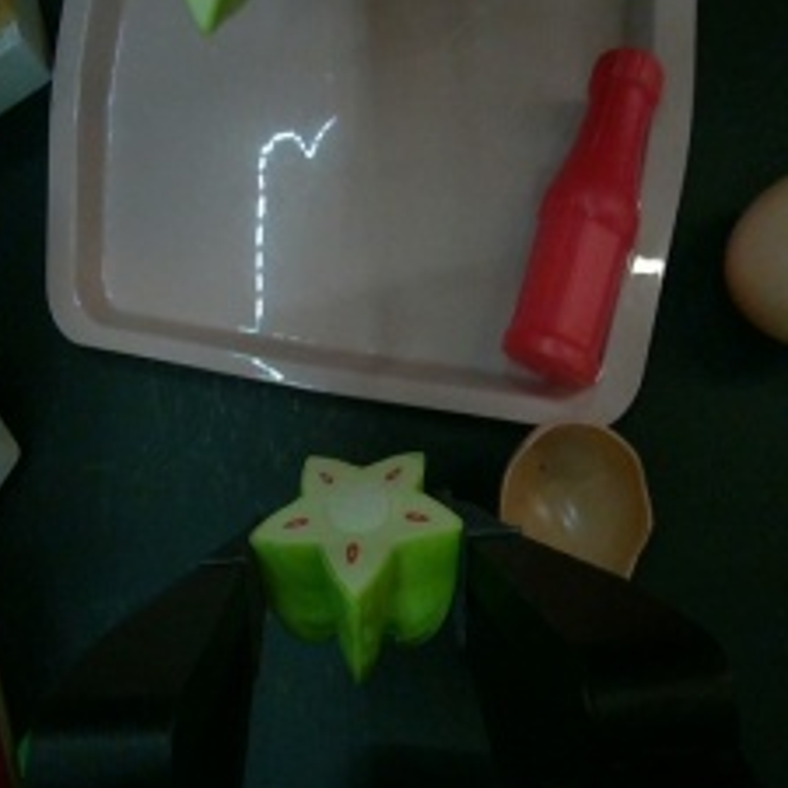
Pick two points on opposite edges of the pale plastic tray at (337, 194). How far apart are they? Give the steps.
Physical span ≈ 21.6 cm
Edge pixels: (50, 208), (674, 208)
Apparent span = 674 − 50 = 624 px
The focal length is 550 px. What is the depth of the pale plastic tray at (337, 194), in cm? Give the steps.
Distance from the camera = focal length × physical span ÷ apparent span = 550 × 21.6 ÷ 624 = 19.0 cm
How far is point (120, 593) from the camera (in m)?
0.214
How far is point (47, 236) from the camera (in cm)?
21.5
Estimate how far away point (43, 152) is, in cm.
21.5
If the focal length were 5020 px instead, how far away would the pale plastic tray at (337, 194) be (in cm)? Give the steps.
Distance from the camera = focal length × physical span ÷ apparent span = 5020 × 21.6 ÷ 624 = 173.8 cm
